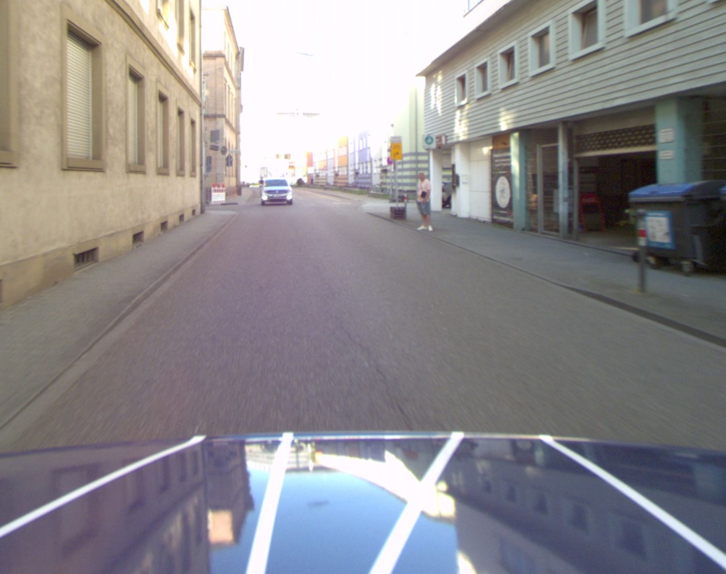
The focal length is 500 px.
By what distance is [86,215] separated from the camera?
24.7ft

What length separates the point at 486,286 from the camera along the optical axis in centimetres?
831

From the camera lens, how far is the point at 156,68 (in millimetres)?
11457

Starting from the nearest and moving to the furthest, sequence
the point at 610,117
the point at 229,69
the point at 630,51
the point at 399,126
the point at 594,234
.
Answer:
the point at 630,51, the point at 610,117, the point at 594,234, the point at 229,69, the point at 399,126

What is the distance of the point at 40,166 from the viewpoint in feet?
19.6

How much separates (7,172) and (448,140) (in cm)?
1725

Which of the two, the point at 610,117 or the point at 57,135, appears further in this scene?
the point at 610,117

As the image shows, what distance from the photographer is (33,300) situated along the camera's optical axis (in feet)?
20.0

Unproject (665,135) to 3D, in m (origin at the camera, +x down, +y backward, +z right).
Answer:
(-2.86, -9.73, 5.46)

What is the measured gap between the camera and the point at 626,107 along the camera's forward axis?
10178 mm

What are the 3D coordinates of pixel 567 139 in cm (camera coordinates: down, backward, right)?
(-444, -1530, 594)

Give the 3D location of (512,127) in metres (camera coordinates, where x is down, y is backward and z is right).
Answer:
(-4.70, -14.73, 4.28)

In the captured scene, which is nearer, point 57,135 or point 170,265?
point 57,135

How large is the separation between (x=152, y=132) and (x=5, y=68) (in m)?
6.67

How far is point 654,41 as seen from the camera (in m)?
9.26

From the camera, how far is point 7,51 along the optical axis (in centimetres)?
489

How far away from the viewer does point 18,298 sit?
18.8 ft

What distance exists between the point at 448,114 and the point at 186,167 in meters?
10.5

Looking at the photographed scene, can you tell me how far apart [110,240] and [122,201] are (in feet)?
3.25

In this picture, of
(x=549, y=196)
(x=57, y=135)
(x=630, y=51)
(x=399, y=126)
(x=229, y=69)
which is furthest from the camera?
(x=399, y=126)

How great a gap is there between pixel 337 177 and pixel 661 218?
6757cm

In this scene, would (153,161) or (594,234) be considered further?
(594,234)

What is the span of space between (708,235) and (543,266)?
2.70 meters
